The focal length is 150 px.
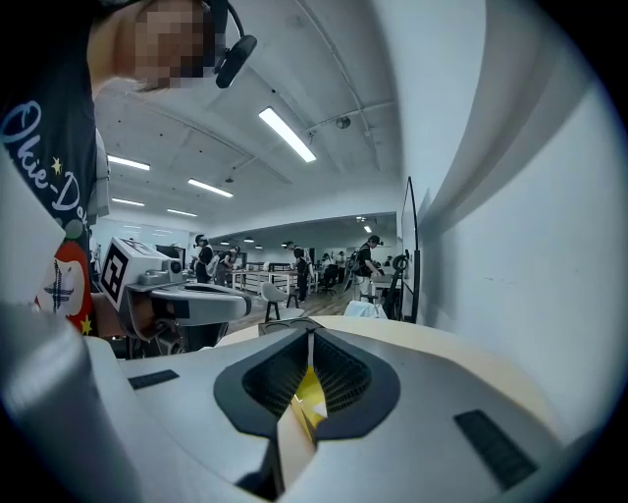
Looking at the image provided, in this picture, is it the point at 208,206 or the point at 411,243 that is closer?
the point at 411,243

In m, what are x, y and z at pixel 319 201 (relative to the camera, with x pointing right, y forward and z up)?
(0.140, 3.659, 1.313)

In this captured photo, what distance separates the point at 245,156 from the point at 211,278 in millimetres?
2713

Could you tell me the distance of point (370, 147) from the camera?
7.935 feet

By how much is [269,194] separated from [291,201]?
37.87 inches

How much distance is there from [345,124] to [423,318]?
276.3 cm

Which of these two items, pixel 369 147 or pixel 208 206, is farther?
pixel 208 206

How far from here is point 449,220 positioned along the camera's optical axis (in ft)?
2.936

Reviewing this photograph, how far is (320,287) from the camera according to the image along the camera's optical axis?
195.94 inches

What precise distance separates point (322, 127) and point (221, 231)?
17.817 feet

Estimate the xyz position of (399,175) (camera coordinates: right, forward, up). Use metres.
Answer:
(1.881, 2.766, 1.710)

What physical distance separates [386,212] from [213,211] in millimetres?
6639

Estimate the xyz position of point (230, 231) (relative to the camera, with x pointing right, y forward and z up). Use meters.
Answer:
(-3.229, 5.249, 0.851)

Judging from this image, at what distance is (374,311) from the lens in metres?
1.319

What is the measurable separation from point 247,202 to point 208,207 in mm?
2440

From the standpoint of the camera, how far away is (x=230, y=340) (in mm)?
492

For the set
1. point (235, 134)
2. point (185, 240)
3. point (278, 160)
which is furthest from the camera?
point (185, 240)

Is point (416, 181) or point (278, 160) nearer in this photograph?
point (416, 181)

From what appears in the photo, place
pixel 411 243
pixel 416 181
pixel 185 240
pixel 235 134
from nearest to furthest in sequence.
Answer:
pixel 411 243 < pixel 416 181 < pixel 235 134 < pixel 185 240

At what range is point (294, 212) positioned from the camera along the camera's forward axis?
397.9cm

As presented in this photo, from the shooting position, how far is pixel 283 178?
3770 mm

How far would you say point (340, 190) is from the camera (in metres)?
3.399

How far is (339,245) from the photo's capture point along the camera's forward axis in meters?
4.472
